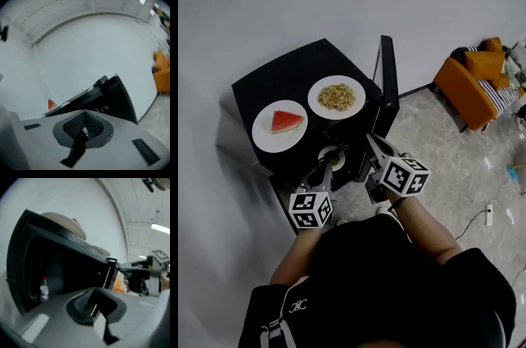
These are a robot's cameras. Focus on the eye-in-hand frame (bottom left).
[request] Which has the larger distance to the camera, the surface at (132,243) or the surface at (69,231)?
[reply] the surface at (132,243)
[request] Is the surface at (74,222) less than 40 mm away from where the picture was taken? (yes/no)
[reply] no
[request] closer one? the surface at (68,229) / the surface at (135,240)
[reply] the surface at (68,229)
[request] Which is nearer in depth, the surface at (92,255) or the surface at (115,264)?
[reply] the surface at (92,255)
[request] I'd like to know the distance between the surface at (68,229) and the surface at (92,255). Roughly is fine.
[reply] about 102 mm
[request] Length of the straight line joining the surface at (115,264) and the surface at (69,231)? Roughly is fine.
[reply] about 265 mm
